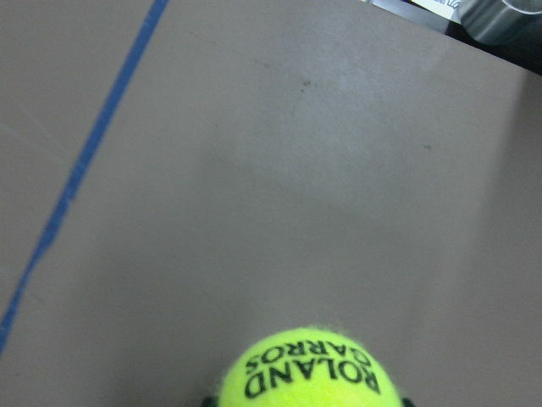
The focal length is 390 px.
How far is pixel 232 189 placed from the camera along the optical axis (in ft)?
0.950

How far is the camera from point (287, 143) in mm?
295

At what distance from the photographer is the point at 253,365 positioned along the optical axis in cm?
13.7

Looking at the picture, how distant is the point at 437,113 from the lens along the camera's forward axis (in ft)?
0.996

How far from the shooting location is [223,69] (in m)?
0.299

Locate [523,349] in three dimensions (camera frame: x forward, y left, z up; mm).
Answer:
(287, -185, -108)

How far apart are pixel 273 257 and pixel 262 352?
14.5cm

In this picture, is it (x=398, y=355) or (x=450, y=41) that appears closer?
(x=398, y=355)

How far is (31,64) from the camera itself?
29.2cm

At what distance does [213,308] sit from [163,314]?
0.118ft

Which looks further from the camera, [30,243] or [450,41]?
[450,41]

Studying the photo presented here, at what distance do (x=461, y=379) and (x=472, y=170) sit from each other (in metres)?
0.155

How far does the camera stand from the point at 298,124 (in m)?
0.297

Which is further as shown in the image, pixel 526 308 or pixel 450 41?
pixel 450 41

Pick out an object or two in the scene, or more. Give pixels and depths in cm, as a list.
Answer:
- tennis ball [309,370]: 12.7 cm

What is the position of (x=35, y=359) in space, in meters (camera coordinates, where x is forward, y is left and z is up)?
(0.270, 0.163, -0.109)

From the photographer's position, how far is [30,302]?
10.77 inches

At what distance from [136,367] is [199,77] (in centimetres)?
21.5
